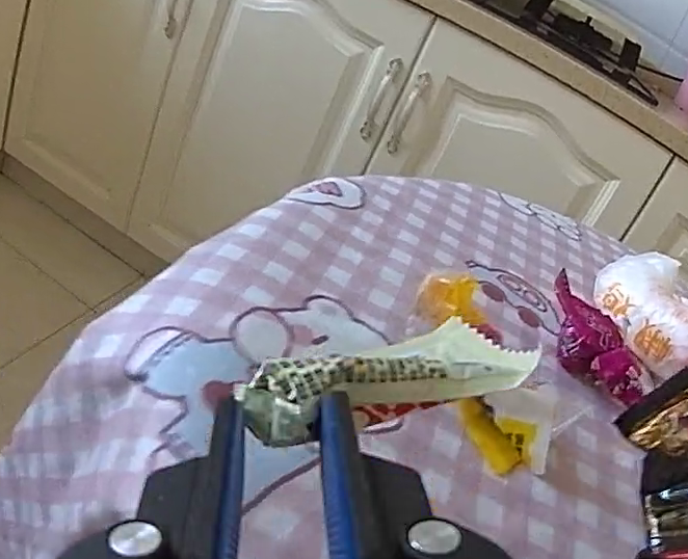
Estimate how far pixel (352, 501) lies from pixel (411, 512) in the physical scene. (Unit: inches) about 0.4 in
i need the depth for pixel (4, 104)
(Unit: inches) about 49.4 in
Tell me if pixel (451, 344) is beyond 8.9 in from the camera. no
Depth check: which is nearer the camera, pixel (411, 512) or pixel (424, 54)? pixel (411, 512)
